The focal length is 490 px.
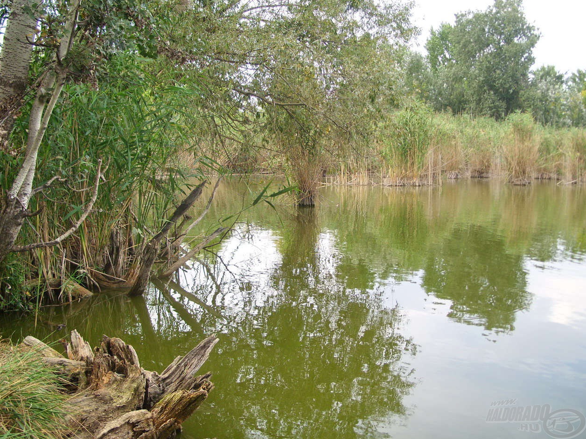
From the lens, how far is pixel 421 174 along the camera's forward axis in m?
16.0

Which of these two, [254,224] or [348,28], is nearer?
[348,28]

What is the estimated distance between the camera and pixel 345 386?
3026 mm

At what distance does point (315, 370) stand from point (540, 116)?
3400 cm

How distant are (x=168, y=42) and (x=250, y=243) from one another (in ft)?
9.55

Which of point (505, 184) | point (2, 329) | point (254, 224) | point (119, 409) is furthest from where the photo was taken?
point (505, 184)

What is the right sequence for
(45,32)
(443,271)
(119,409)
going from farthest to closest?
(443,271) → (45,32) → (119,409)

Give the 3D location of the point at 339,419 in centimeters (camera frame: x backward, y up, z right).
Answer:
(-269, -109, 26)

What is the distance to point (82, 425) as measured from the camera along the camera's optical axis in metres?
2.01

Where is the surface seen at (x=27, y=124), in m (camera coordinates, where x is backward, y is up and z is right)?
(-3.53, 0.68, -1.90)

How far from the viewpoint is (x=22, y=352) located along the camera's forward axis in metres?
2.27

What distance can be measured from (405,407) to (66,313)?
2754 mm

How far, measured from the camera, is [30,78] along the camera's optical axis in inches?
134

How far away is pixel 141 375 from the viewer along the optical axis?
2283mm

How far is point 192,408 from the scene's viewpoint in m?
2.28

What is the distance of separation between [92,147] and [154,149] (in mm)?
508

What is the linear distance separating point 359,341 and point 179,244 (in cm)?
237

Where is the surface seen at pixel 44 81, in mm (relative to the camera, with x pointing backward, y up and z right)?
(-2881, 809, -1455)

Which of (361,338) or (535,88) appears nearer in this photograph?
(361,338)

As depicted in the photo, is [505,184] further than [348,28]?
Yes

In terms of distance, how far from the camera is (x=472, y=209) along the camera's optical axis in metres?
11.0

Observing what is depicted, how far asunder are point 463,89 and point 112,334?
36382 millimetres

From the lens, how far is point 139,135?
392 centimetres
